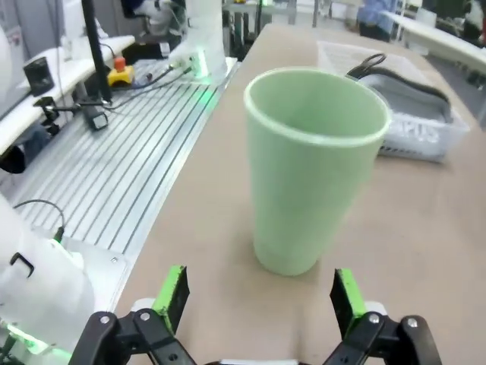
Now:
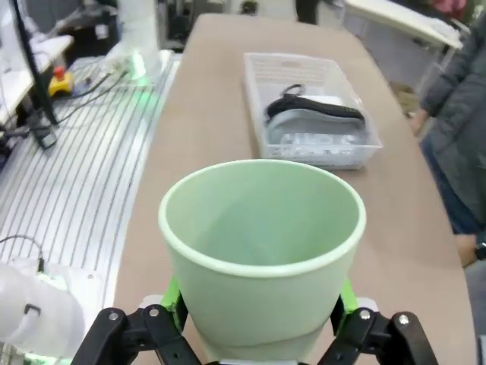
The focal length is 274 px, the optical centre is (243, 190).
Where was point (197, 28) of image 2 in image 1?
[265, 33]
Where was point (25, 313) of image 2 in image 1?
[10, 264]
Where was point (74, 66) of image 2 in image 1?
[136, 65]
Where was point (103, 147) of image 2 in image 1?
[157, 134]
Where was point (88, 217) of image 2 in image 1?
[128, 197]
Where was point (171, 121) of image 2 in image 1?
[236, 98]
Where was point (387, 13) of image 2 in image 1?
[447, 41]
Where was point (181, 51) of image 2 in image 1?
hidden
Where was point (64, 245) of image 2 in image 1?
[93, 223]
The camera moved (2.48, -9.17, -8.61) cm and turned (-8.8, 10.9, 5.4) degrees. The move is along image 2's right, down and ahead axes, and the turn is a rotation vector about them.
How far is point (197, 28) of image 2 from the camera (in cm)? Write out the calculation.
Same point in image 1: (265, 33)
Lens distortion: too large to triangulate
Estimated depth ≈ 77.5 cm
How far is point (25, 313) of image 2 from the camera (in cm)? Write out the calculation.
Same point in image 1: (10, 264)
Lens distortion: too large to triangulate
Estimated depth ≈ 24.8 cm
